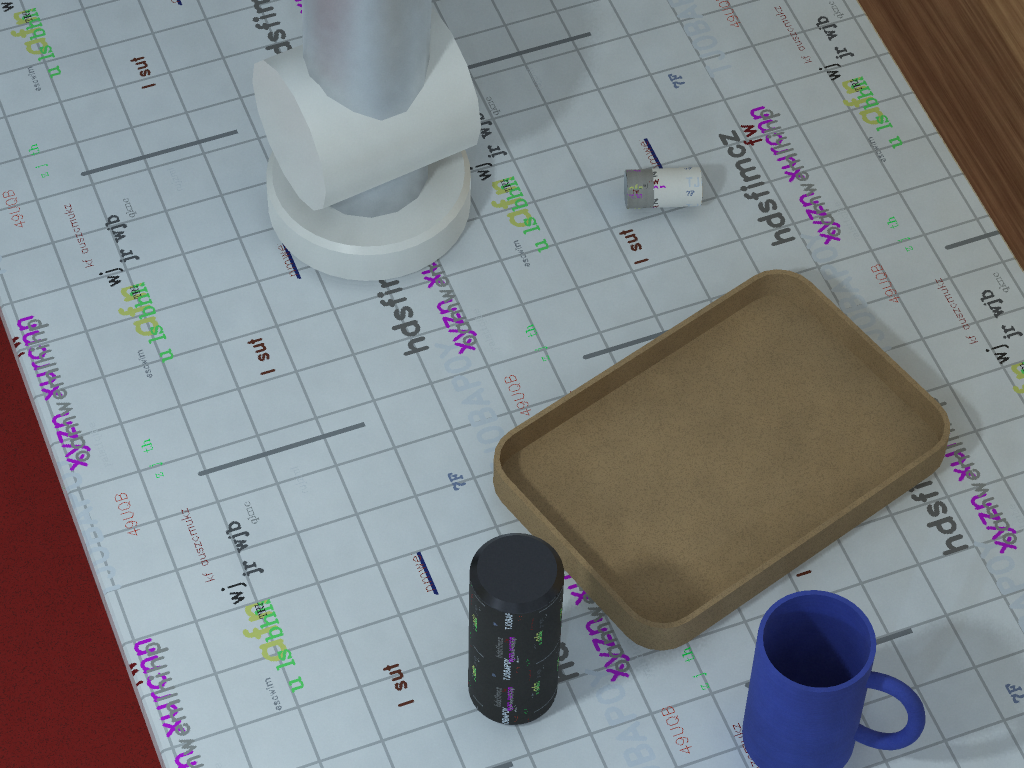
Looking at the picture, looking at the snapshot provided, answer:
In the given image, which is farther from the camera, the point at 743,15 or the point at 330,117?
the point at 743,15

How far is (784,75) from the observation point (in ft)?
6.76

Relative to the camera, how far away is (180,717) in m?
1.75

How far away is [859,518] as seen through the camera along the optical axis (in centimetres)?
183.7

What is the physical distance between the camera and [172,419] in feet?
6.17

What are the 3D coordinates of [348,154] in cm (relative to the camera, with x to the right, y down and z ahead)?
(-10.2, -14.3, 185.3)

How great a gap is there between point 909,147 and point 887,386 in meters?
0.20

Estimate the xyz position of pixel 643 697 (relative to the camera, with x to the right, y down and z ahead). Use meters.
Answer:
(0.078, 0.186, 1.769)

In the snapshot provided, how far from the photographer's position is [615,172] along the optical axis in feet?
6.58

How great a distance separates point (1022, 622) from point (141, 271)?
0.61 m

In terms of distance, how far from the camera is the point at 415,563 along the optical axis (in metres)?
1.82

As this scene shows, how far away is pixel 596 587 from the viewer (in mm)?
1793

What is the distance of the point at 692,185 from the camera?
1970 mm

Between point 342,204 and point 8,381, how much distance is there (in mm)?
832

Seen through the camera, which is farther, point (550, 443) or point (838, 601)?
point (550, 443)

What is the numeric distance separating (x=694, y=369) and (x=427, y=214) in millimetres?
202

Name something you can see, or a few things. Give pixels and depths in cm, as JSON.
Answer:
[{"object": "mug", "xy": [819, 658], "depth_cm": 174.1}, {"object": "can", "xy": [514, 627], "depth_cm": 166.2}]

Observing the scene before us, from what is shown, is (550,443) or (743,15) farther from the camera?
(743,15)
